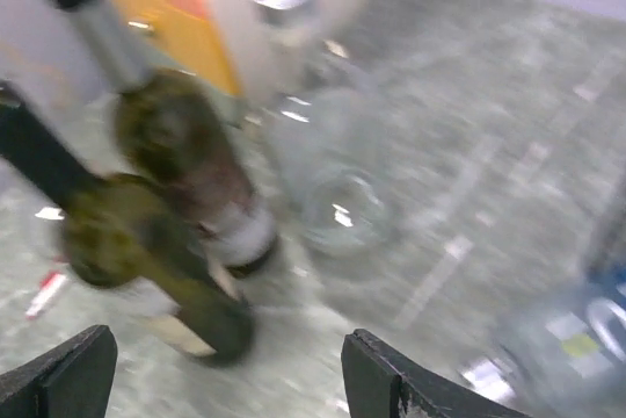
[INFO] fingertip-to-wine bottle at 131,246 distance (millimetres): 153
